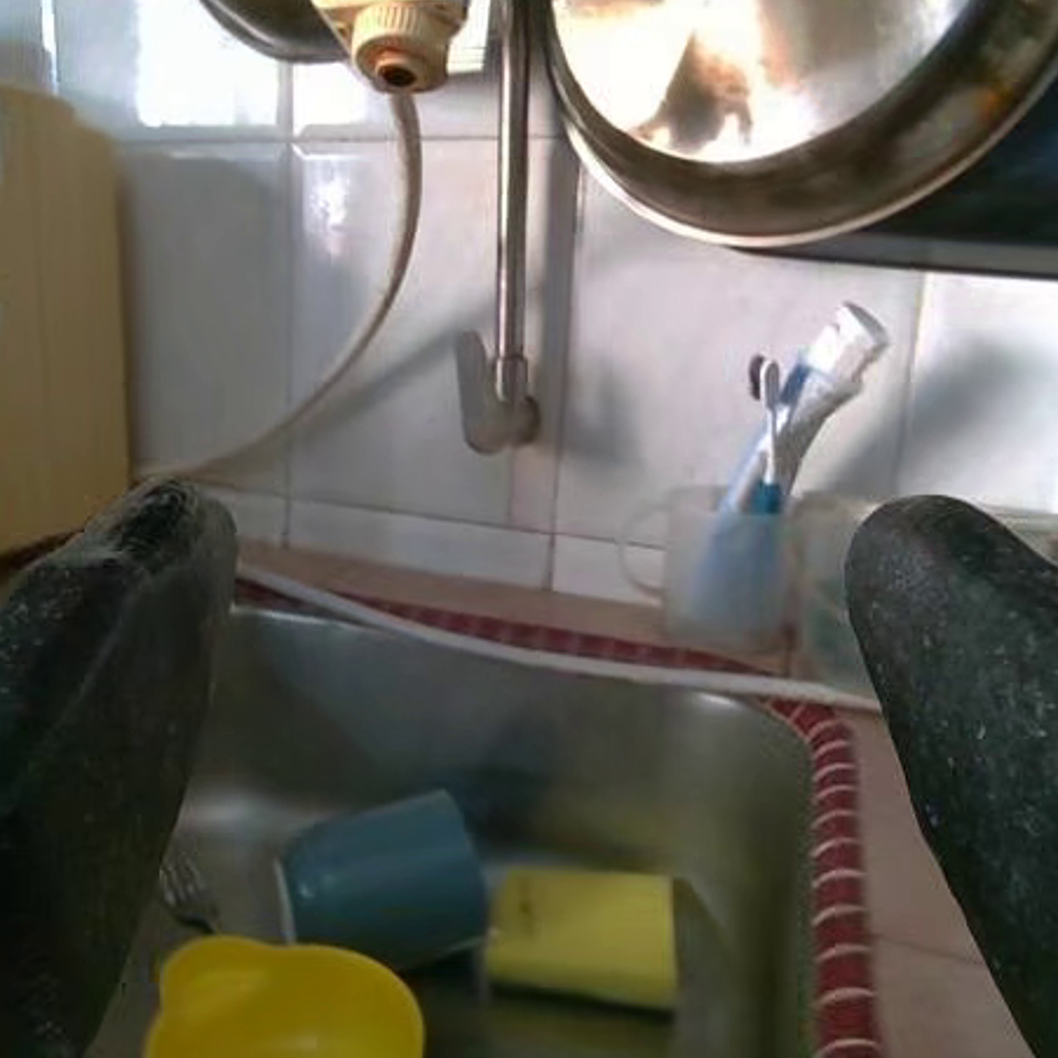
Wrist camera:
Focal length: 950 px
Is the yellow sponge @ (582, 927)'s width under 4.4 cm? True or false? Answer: False.
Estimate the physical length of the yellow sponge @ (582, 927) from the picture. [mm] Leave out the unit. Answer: 92
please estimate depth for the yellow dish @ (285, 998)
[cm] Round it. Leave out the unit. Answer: 40
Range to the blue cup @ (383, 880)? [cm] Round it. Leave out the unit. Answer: 45
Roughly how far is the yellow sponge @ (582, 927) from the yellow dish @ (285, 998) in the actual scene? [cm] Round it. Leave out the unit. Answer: 15
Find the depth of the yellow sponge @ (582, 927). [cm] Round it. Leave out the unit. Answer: 47
